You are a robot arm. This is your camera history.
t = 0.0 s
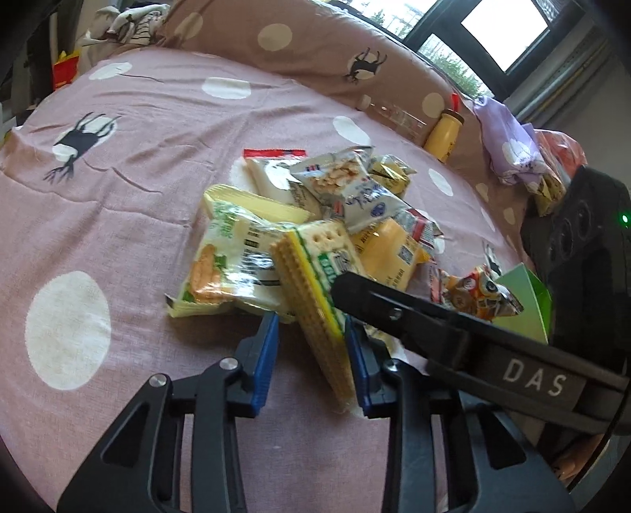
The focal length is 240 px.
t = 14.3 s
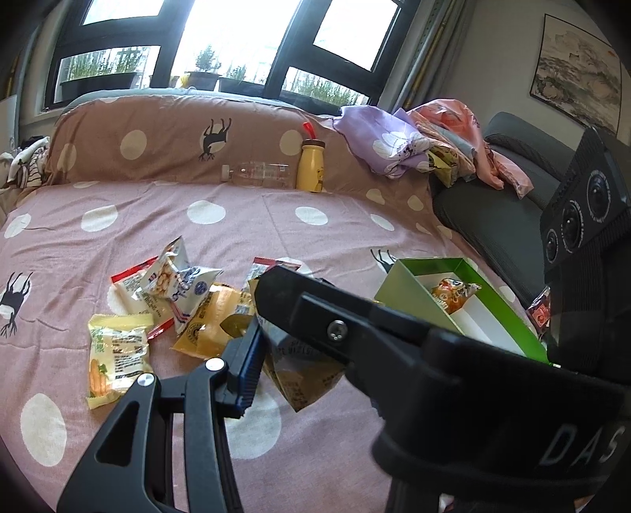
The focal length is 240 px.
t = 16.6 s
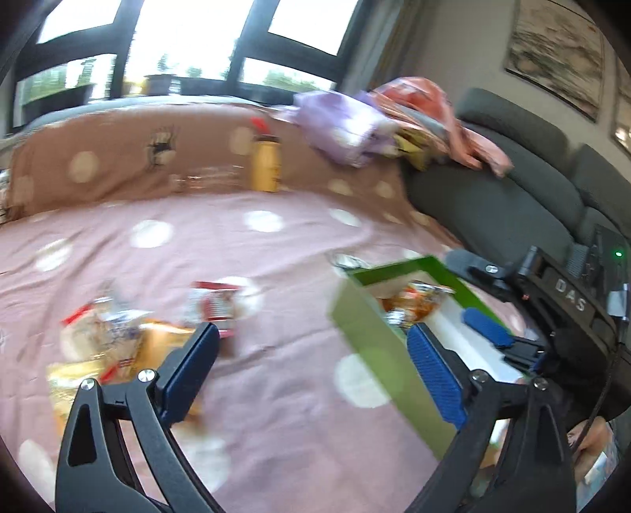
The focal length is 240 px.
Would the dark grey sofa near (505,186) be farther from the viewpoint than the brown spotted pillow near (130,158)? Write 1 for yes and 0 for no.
1
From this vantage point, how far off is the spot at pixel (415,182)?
82.6 cm
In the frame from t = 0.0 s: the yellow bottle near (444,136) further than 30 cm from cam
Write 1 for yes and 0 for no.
1
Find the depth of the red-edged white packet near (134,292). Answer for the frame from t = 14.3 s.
20.2 cm
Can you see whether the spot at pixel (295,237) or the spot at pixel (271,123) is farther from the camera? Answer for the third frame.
The spot at pixel (271,123)
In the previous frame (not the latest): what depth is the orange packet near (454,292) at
32.3 cm
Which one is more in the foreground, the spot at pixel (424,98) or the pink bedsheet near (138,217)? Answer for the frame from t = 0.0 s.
The pink bedsheet near (138,217)
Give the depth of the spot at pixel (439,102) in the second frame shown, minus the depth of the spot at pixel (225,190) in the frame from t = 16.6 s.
22.5 cm
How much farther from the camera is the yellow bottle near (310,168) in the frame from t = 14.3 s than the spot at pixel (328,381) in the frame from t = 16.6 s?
35.0 cm
